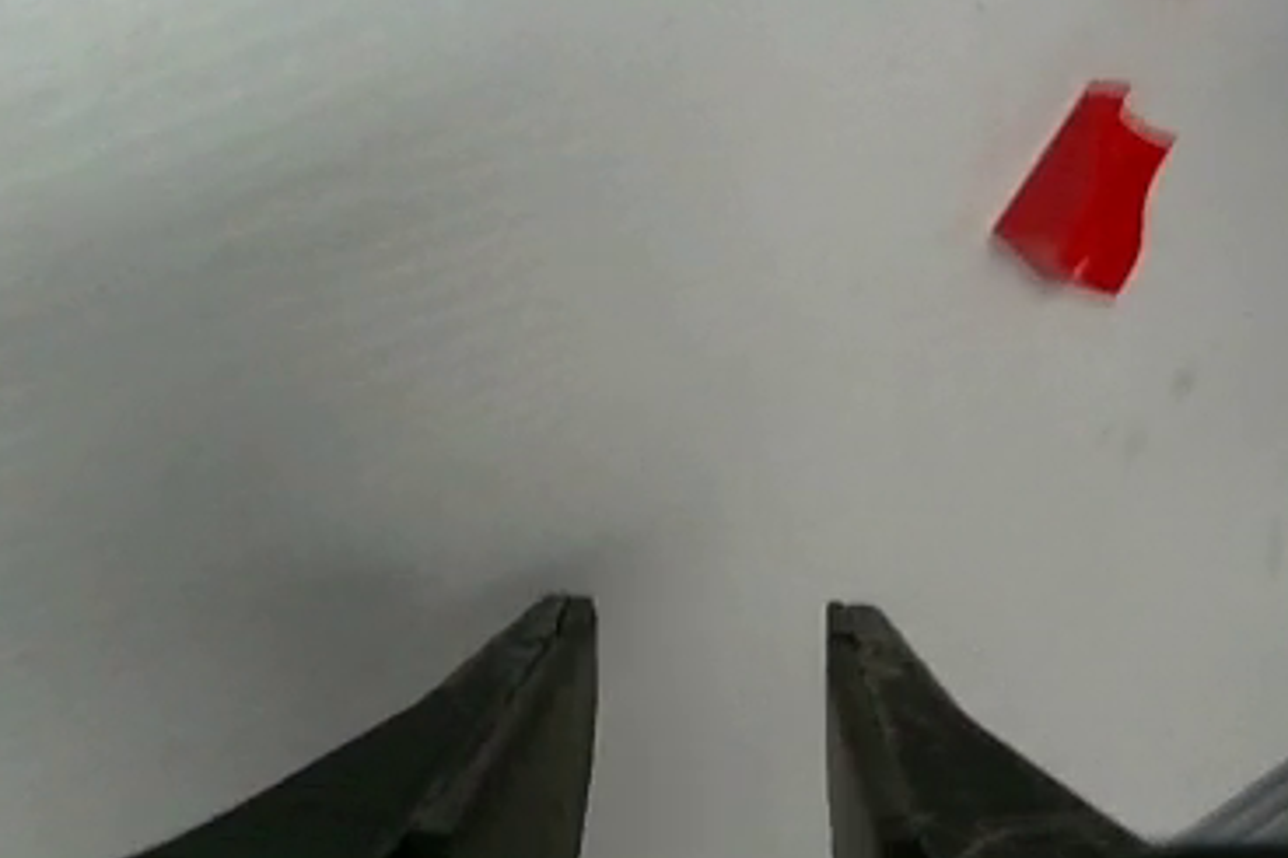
Operator: Is the breadth of the red lego located at (1072, 225) smaller than 2 in?
Robot: Yes.
Operator: Actual length of the red lego located at (1072, 225), please.
Robot: About 1.2 in.
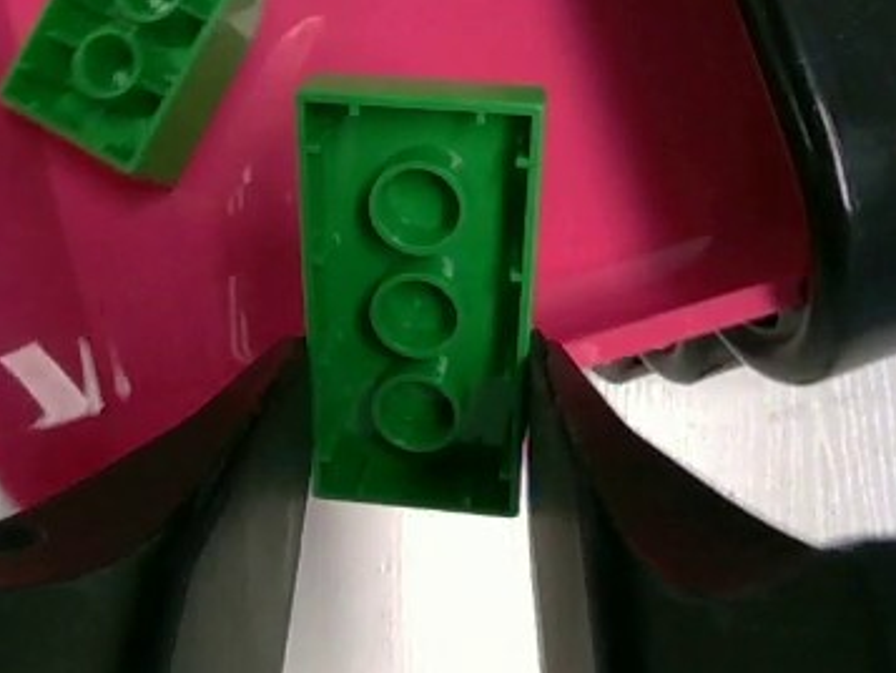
Operator: Actual length of the small green lego located at (420, 172), please.
Robot: About 2.4 in.
